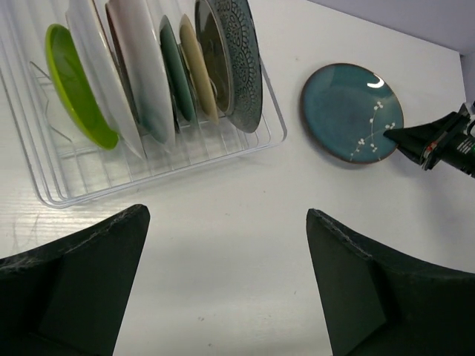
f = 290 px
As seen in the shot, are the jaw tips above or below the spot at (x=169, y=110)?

below

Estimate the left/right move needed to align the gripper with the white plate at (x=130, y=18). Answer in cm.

left 9.1 centimetres

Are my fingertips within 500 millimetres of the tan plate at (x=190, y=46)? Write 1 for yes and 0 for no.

1

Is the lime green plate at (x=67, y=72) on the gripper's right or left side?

left

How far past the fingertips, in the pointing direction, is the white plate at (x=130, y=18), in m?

0.193 metres

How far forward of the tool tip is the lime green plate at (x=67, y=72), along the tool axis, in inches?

8.6 inches

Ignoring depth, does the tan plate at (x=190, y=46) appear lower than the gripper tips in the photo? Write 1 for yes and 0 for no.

0

